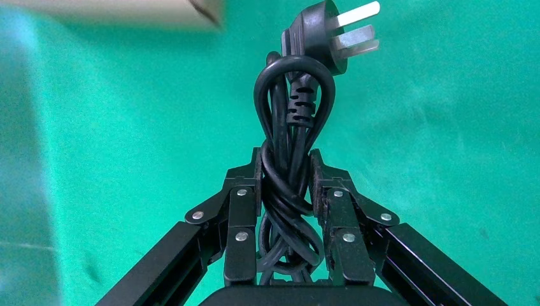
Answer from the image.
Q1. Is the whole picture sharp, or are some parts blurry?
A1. Blurry toward the edges

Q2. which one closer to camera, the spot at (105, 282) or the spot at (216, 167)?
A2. the spot at (216, 167)

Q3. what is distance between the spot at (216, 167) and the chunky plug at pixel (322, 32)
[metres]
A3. 0.173 m

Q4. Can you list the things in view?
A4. A black gripper, a coiled black cord with a plug, a green surface, and part of a blurry beige object.

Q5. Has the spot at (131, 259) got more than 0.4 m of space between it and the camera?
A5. no

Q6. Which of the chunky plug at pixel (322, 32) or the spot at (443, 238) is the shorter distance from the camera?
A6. the chunky plug at pixel (322, 32)

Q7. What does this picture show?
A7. A black two-fingered gripper is around a bundled black cable with a plug, above a green surface.

